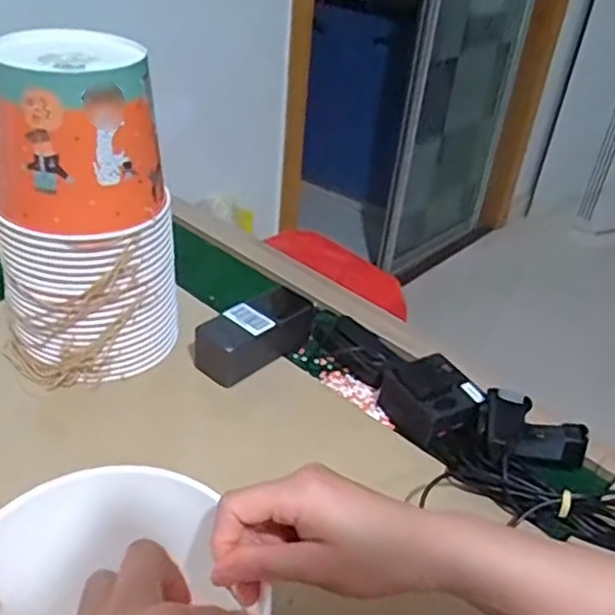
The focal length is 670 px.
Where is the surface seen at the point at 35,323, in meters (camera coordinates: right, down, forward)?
(-0.256, 0.015, 0.614)

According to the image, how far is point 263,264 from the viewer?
85.4cm

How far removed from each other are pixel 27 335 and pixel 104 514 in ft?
0.995

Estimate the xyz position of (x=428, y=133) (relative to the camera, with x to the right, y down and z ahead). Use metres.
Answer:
(0.414, -0.595, 2.346)

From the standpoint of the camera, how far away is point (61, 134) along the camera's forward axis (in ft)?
1.705

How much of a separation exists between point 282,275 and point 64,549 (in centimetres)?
50.2

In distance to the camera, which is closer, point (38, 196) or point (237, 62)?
point (38, 196)

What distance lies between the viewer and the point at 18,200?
0.549m

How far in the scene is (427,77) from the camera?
228.3cm

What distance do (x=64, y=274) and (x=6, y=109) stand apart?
0.143 metres

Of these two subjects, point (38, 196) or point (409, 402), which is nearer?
point (38, 196)

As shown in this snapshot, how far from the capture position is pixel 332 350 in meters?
0.729

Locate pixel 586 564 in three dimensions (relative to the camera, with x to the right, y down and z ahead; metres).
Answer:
(0.146, 0.135, 0.354)

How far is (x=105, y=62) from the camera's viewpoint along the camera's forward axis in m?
0.562

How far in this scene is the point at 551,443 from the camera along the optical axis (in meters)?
0.602

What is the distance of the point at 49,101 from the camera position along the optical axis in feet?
1.664

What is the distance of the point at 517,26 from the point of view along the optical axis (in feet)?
7.619

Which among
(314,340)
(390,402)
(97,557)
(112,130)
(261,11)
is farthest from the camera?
(261,11)

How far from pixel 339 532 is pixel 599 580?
142mm

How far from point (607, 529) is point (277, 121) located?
1.333m

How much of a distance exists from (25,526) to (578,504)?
41.8cm

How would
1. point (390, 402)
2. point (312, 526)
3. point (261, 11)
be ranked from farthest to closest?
1. point (261, 11)
2. point (390, 402)
3. point (312, 526)
